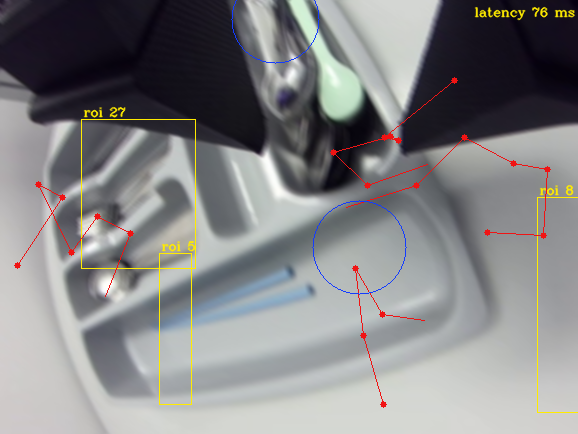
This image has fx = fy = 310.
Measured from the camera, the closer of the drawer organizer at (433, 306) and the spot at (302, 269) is the drawer organizer at (433, 306).
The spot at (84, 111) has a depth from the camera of 5.4 cm.
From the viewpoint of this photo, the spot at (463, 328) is 12.0 cm away.
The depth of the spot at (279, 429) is 21.3 cm.
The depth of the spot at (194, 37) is 6.9 cm.
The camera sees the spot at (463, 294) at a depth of 12.1 cm.
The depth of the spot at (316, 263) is 19.0 cm.
